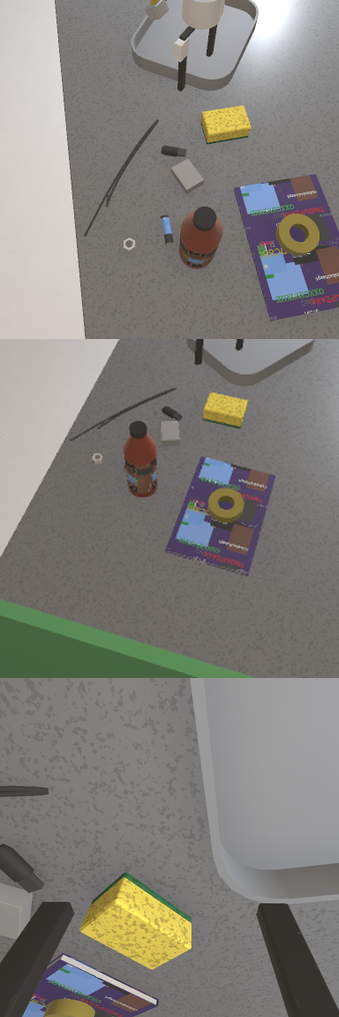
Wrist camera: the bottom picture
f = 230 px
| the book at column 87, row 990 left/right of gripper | Left. |
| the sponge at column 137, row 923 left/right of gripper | Left. |
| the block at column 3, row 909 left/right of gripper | Left. |
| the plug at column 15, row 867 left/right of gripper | Left. |
